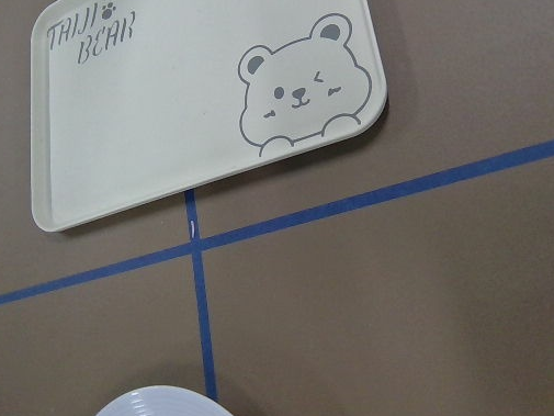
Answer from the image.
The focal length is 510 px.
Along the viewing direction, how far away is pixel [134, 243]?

~46.7 cm

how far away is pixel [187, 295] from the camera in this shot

~43.1 cm

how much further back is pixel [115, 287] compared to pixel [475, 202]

~13.3 cm

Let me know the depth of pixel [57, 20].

~57.4 cm

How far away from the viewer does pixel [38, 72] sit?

~56.7 cm

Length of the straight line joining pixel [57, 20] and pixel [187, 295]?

~37.0 cm

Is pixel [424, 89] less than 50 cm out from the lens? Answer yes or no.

Yes

